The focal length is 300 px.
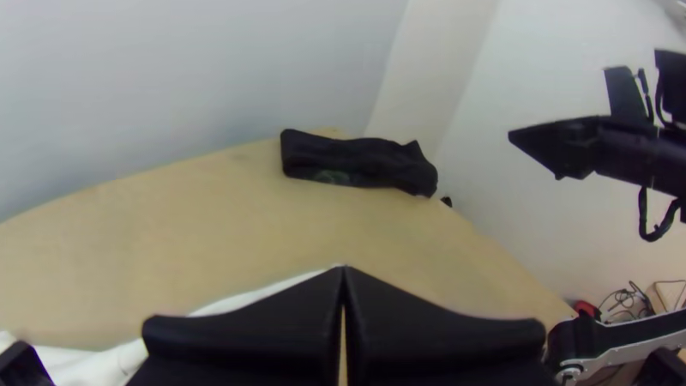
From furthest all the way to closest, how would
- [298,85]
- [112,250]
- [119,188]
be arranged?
[298,85] > [119,188] > [112,250]

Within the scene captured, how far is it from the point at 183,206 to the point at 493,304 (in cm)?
53.9

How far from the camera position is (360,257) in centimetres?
44.7

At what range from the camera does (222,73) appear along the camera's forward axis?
0.53m

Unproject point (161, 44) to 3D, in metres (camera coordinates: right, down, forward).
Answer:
(-0.311, -0.258, 0.392)

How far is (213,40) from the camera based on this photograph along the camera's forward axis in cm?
46.7

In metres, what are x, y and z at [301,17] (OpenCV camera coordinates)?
(-0.093, -0.396, 0.580)

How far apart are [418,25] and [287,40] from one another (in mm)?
557

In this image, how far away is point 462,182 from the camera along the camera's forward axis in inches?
67.69

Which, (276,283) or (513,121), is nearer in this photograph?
(276,283)

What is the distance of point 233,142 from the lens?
65.1 centimetres

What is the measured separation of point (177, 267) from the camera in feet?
1.10

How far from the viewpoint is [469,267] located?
0.49 m

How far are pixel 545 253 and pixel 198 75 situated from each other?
6.406 feet

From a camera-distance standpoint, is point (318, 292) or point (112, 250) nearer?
point (318, 292)

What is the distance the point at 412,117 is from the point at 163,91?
104.4cm

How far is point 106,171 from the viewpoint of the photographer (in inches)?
16.75

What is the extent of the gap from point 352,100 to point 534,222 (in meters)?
1.35

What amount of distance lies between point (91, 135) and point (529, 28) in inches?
68.15

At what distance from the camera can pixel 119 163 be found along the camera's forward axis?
1.453 ft

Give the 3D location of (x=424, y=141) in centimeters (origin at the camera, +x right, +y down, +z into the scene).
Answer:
(43.0, -27.6, 151.6)

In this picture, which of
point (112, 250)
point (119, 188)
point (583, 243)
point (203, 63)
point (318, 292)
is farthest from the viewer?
point (583, 243)

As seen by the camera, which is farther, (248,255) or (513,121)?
(513,121)
